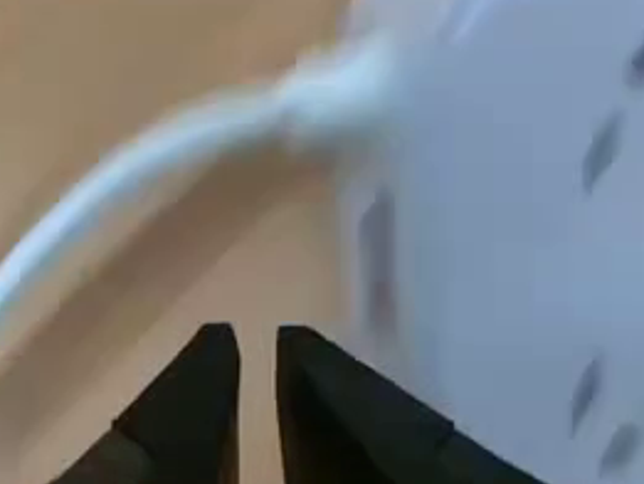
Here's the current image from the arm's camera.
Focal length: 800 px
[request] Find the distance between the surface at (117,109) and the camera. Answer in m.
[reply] approximately 0.134 m
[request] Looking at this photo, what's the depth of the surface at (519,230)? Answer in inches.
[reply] approximately 4.6 in
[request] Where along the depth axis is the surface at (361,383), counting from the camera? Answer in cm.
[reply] approximately 8.7 cm
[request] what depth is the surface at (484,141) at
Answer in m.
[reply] approximately 0.113 m
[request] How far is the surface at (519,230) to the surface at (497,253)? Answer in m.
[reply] approximately 0.004 m
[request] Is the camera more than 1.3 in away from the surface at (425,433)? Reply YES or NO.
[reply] YES
